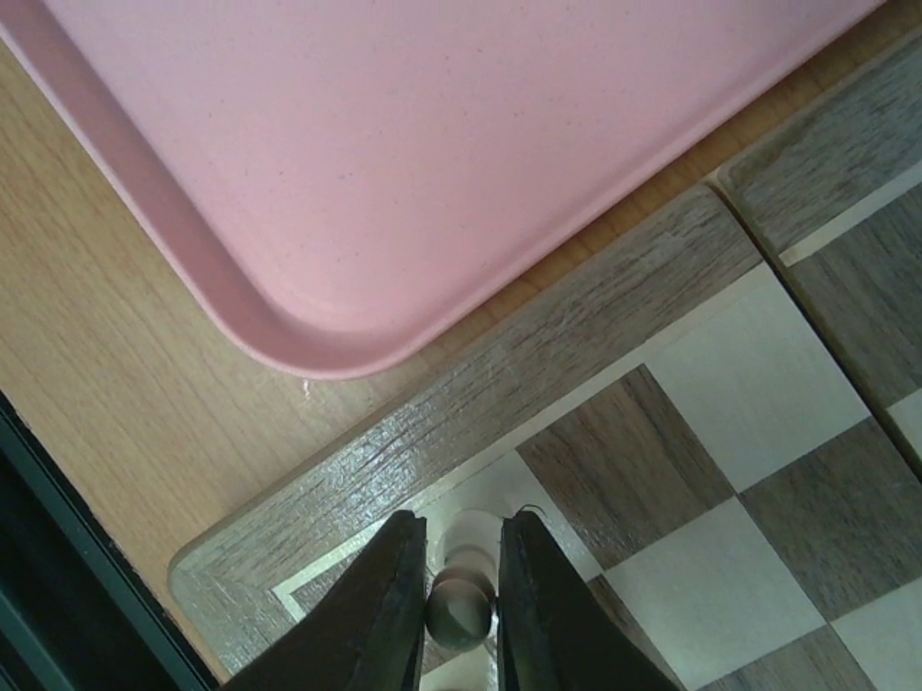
required fingertip move to reach the pink tray at (347,169) (m; positive means right and down and forward): -0.03, -0.05, +0.07
